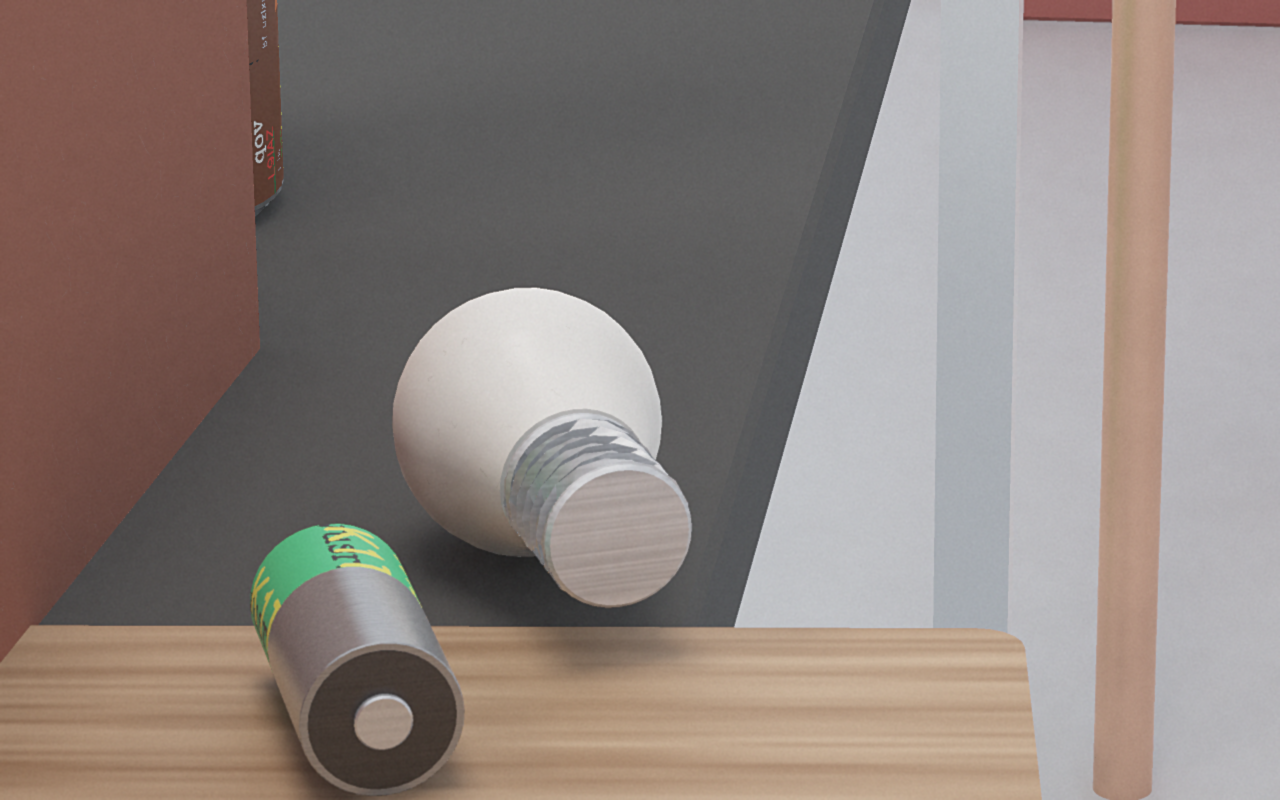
[INFO] the battery at <356, 660> depth from viewpoint: 758 mm
[INFO] depth reading for the bulb at <543, 443>: 817 mm
[INFO] the surface at <54, 197> depth estimate: 829 mm
